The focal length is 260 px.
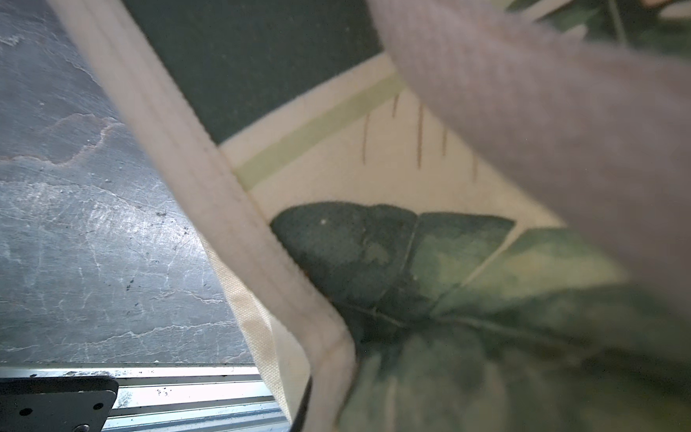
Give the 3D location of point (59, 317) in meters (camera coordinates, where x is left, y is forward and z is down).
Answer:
(0.202, 0.183, 0.067)

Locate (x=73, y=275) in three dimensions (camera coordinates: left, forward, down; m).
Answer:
(0.188, 0.178, 0.038)

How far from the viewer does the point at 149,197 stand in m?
0.186

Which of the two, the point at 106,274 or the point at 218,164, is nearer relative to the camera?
the point at 218,164

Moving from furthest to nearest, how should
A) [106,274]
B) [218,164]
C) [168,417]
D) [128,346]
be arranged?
[168,417] > [128,346] > [106,274] > [218,164]

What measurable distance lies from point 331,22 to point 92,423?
1.052 ft

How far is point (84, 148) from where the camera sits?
15.9cm

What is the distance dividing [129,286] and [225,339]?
9.9cm

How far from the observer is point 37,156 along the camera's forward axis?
0.492 ft

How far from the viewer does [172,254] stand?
0.208m

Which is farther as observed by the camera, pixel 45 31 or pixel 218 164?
pixel 45 31

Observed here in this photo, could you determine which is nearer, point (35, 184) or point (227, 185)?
point (227, 185)

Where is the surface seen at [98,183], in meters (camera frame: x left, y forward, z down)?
(0.162, 0.169, -0.020)

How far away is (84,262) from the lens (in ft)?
0.589

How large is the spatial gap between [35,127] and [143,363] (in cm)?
18.5

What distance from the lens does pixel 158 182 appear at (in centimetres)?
18.6

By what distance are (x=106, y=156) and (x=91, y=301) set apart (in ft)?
0.334

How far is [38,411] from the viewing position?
0.616ft

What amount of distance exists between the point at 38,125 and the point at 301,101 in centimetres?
19.0

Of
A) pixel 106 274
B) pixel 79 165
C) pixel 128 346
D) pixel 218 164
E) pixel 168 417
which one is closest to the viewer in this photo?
pixel 218 164

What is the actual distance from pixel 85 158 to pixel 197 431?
0.274 metres

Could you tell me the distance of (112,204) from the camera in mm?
176

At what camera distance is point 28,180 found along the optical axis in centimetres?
15.2
